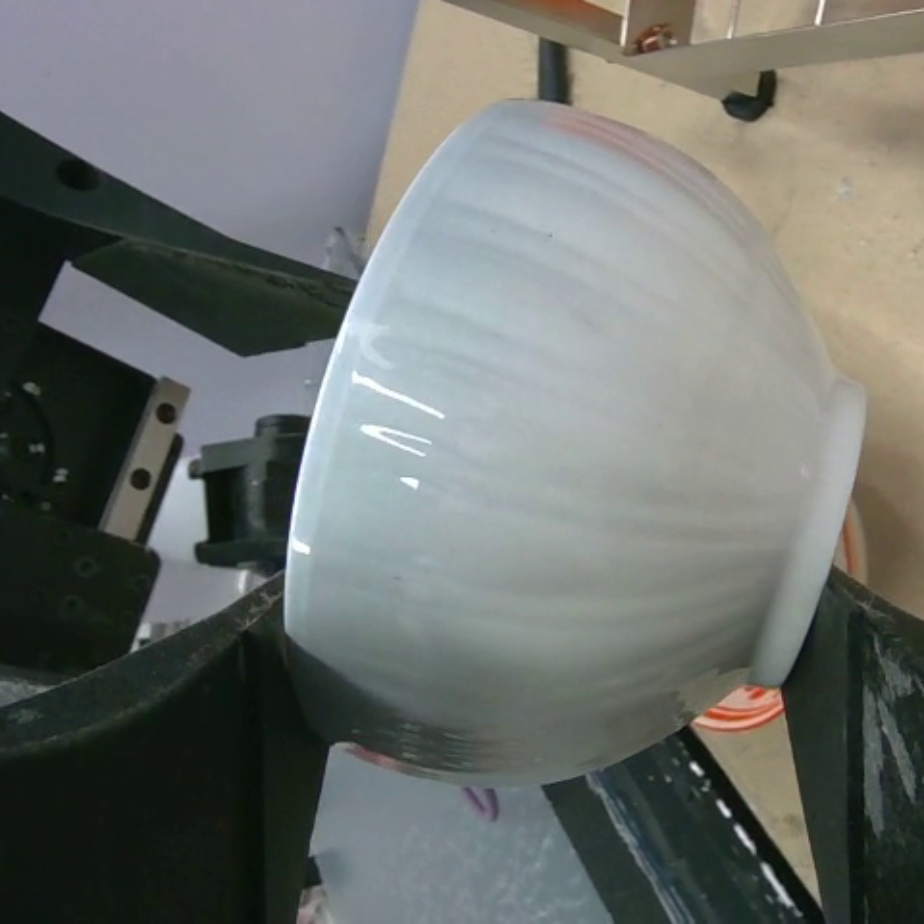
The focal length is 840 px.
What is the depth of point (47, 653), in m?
0.193
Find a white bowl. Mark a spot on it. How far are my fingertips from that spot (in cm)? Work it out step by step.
Where the fingertips would meet: pixel (561, 561), depth ~ 15.0 cm
White bowl: pixel (591, 418), depth ~ 9.9 cm
Forward = object depth - fingertip depth = 9.9 - 15.0 = -5.1 cm
Right of the fingertips ~ 0.4 cm
Down from the fingertips ~ -2.2 cm
Total distance = sqrt(forward**2 + right**2 + down**2) = sqrt((-5.1)**2 + 0.4**2 + (-2.2)**2) = 5.6 cm
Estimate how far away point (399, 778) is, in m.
0.634
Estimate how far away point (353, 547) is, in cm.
9.9
